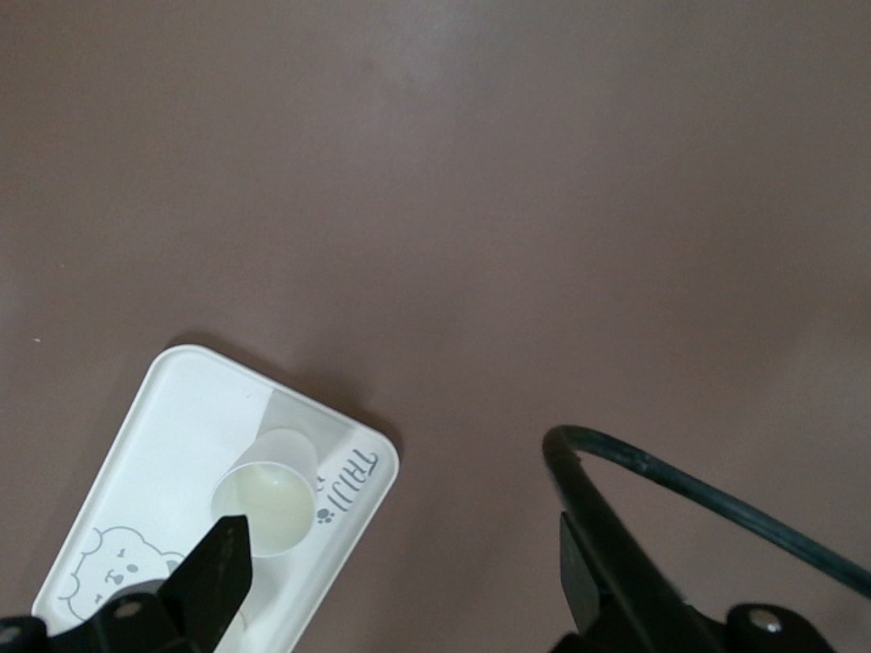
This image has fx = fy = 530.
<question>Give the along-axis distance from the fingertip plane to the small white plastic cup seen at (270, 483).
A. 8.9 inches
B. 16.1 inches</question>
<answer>A</answer>
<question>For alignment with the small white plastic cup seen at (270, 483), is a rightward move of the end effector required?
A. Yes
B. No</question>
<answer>B</answer>
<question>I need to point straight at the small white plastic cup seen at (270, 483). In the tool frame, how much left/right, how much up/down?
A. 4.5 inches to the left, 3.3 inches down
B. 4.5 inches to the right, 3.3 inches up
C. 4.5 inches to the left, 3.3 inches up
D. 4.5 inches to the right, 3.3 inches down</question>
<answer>A</answer>
